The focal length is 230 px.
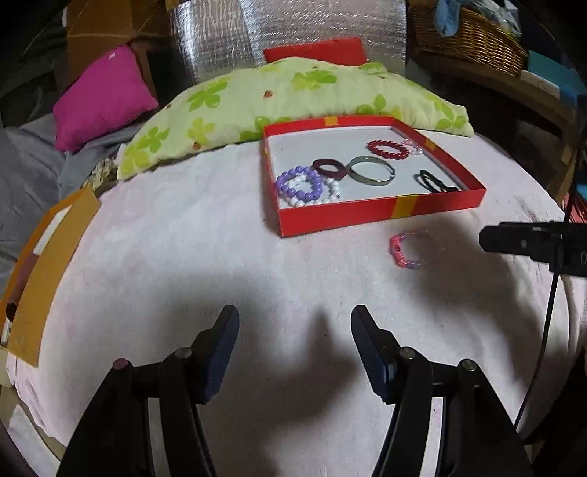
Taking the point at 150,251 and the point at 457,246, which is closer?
the point at 457,246

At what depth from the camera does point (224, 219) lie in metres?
0.24

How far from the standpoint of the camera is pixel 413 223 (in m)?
0.21

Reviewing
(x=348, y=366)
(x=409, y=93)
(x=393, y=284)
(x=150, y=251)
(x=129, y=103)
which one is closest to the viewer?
(x=348, y=366)

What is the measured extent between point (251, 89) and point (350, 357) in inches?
18.71

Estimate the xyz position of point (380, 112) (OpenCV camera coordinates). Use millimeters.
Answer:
(180, -290, 375)

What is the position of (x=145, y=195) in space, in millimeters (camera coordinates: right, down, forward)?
(-253, -98, 318)

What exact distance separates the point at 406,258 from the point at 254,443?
191 millimetres

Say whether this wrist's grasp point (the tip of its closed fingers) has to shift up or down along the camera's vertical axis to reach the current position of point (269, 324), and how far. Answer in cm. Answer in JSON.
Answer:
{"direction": "down", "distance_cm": 1.9}

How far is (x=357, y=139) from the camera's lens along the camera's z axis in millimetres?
344

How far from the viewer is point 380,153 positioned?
0.975 ft

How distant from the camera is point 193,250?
0.22 m

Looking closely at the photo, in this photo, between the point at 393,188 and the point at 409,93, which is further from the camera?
the point at 409,93

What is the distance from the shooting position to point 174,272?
0.20 metres

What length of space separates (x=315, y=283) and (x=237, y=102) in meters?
0.39

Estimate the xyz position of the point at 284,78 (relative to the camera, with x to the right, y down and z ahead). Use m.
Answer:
(-0.019, -0.366, 0.371)

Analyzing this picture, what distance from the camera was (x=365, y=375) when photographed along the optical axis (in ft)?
0.42

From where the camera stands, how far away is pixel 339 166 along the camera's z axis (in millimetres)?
277

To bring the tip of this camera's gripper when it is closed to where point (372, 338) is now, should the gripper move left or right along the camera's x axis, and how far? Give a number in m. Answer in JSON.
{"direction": "right", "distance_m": 0.034}

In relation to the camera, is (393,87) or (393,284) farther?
(393,87)

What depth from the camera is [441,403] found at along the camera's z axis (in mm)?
104

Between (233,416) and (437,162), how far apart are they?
408 millimetres

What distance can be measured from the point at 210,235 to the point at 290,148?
8.06 inches

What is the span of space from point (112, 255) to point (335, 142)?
0.38 m

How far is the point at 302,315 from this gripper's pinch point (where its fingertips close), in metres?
0.04

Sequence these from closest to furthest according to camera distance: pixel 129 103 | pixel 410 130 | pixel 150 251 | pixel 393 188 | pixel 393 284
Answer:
1. pixel 393 284
2. pixel 150 251
3. pixel 393 188
4. pixel 410 130
5. pixel 129 103

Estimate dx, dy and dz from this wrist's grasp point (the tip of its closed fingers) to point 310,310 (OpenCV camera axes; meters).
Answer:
(0.013, 0.009, 0.035)
